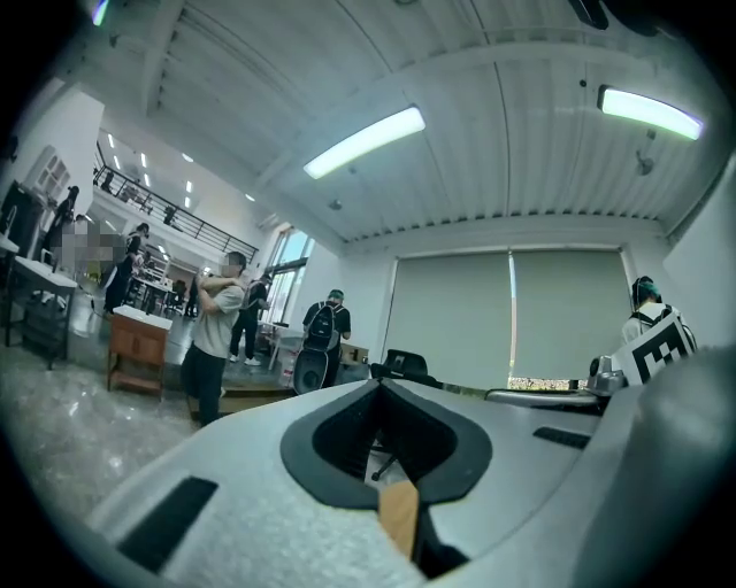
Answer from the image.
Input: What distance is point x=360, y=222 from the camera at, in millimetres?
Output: Its depth is about 2688 mm.
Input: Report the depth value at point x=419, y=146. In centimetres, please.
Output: About 133 cm from the camera.
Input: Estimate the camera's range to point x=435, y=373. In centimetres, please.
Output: Around 208 cm.
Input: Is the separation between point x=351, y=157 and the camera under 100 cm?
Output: No.
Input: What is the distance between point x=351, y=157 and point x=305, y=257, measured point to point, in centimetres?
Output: They're about 360 cm apart.
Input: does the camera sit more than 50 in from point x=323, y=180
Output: Yes.
